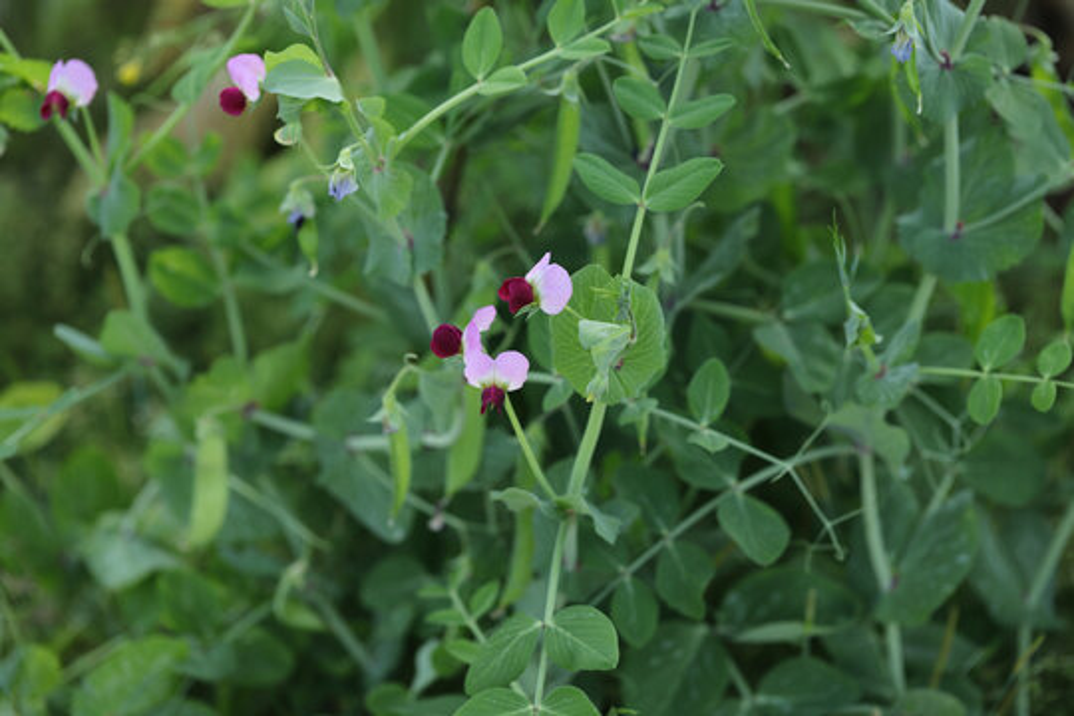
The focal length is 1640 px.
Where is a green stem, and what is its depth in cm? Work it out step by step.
Location: (659, 150)
Edges: (623, 277), (695, 8)
Span in pixels = sqrt((695 - 623)**2 + (277 - 8)**2) = 278 px
True span ~ 9.5 cm
Distance from the camera = focal length * true span / span in pixels = 1640 * 9.5 / 278 = 56.0 cm
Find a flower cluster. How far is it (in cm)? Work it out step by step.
Location: (508, 362)
Edges: (466, 380), (557, 265)
Span in pixels = sqrt((557 - 466)**2 + (380 - 265)**2) = 147 px
True span ~ 4.9 cm
Distance from the camera = focal length * true span / span in pixels = 1640 * 4.9 / 147 = 54.7 cm
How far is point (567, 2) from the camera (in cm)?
61.2
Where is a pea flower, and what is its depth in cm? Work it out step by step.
Location: (539, 287)
Edges: (500, 297), (569, 281)
Span in pixels = sqrt((569 - 500)**2 + (297 - 281)**2) = 71 px
True span ~ 2.3 cm
Distance from the camera = focal length * true span / span in pixels = 1640 * 2.3 / 71 = 53.1 cm
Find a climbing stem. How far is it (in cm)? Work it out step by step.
Location: (880, 565)
Edges: (864, 452), (901, 693)
Span in pixels = sqrt((901 - 864)**2 + (693 - 452)**2) = 244 px
True span ~ 10.5 cm
Distance from the camera = focal length * true span / span in pixels = 1640 * 10.5 / 244 = 70.6 cm
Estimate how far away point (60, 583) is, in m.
0.90
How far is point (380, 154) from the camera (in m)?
0.60
